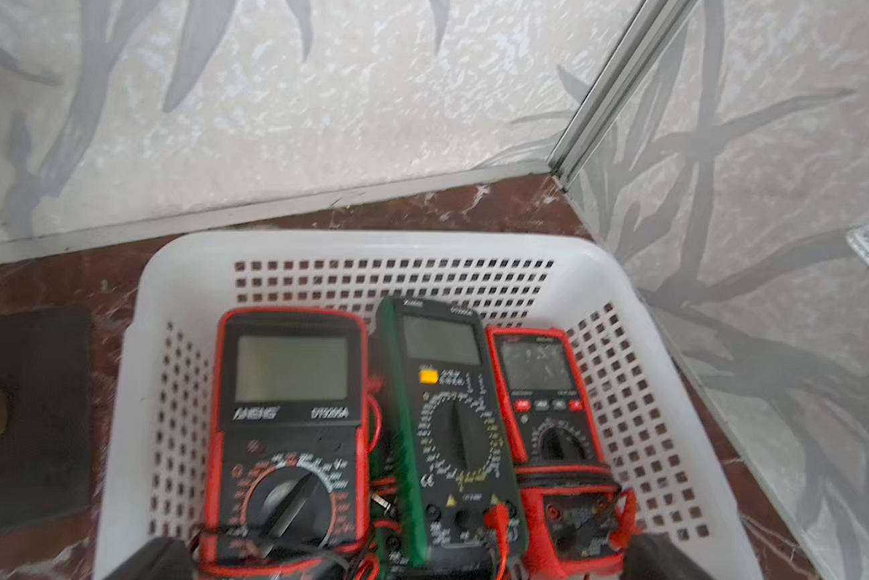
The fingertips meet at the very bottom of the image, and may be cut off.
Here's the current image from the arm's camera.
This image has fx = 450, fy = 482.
To reach the red meter at (285, 461), the hand has to go left.
Taken left-right from the claw, the basket at (392, 245) is located 0.3 in to the left.
From the viewpoint of this photo, the basket at (392, 245) is 12.7 in away.
Counting only the direction the gripper points, the red meter at (285, 461) is ahead of the jaw tips by 4.7 in.
